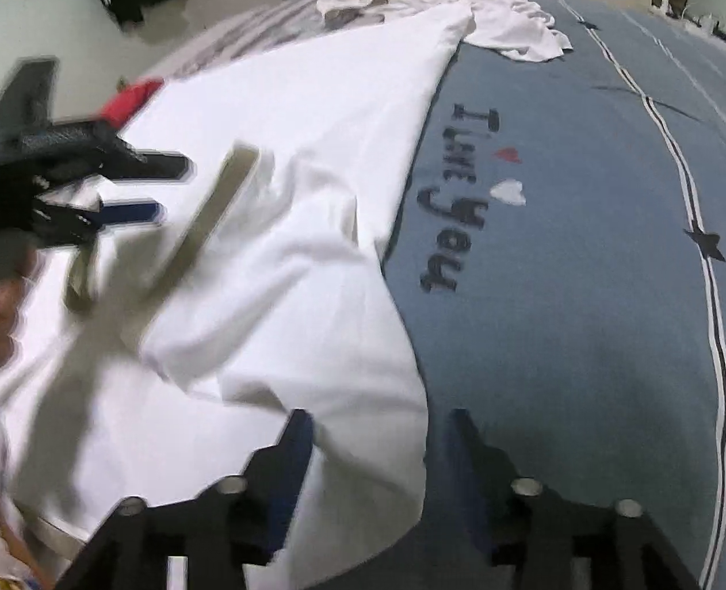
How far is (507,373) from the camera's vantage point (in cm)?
15.1

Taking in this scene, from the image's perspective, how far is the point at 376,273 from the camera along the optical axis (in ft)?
0.583

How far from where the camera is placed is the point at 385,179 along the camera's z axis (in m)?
0.226

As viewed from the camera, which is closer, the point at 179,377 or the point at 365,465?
the point at 365,465

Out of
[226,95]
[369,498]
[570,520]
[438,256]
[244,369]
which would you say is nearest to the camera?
[570,520]

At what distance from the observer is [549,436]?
0.430ft

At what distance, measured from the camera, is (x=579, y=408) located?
134mm

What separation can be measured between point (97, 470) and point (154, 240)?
0.587ft

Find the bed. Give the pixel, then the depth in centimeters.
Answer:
[578,330], 15.3 centimeters

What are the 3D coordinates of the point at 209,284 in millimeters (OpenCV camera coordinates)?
(-85, -7, 184)

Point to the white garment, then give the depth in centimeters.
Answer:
(274, 249), 18.2 centimeters

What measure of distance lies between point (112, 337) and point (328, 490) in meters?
0.192

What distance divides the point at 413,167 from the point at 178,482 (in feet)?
0.789

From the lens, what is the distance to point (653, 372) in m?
0.132

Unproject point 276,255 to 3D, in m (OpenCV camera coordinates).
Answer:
(-0.045, -0.021, 0.180)

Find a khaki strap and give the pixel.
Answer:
(204,221)

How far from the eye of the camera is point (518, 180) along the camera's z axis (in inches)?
8.27

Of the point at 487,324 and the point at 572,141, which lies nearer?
the point at 487,324

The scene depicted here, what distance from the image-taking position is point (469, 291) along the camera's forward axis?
6.93 inches

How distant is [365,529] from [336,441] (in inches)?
1.59
